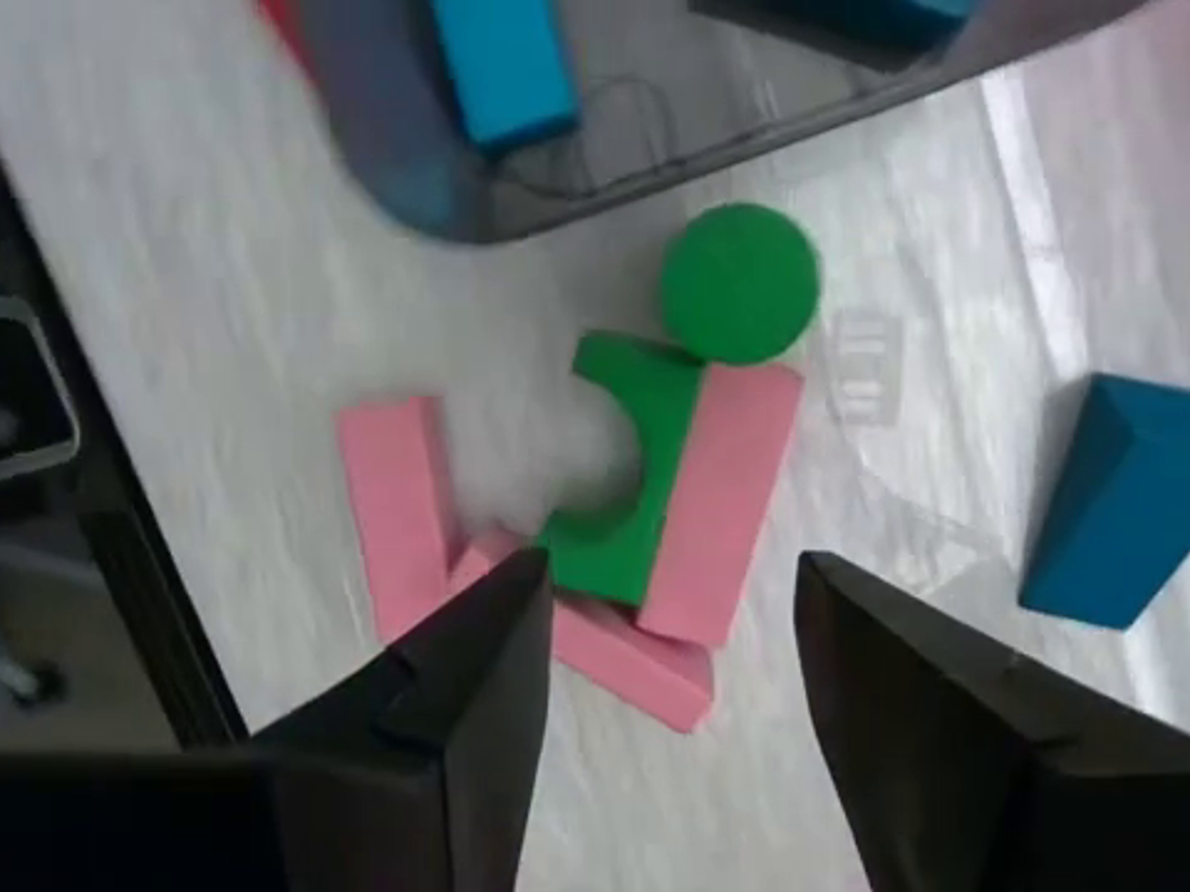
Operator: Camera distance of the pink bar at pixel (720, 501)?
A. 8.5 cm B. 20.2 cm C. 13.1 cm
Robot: B.
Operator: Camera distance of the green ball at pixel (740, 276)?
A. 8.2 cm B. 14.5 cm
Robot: B.
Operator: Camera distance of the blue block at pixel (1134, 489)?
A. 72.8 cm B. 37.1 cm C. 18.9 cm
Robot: C.
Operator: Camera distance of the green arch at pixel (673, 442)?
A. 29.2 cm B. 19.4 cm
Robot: B.
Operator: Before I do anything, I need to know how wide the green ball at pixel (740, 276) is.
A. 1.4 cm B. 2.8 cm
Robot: B.
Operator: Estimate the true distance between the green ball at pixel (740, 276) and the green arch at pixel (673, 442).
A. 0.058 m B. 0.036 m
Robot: A.
